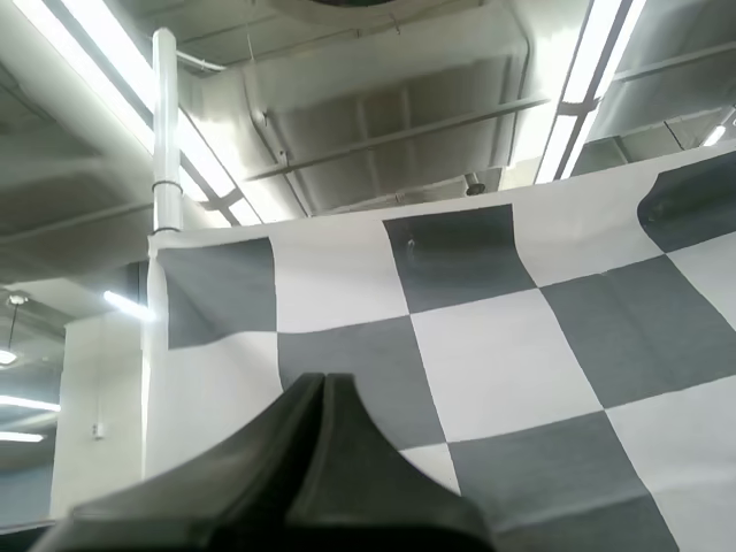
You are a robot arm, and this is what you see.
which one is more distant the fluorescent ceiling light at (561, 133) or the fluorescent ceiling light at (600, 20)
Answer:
the fluorescent ceiling light at (561, 133)
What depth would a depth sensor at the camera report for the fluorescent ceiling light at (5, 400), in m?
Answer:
roughly 4.26 m
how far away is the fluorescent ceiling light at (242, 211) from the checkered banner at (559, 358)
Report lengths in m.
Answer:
roughly 2.43 m
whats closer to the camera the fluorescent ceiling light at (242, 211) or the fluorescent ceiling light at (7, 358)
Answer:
the fluorescent ceiling light at (242, 211)
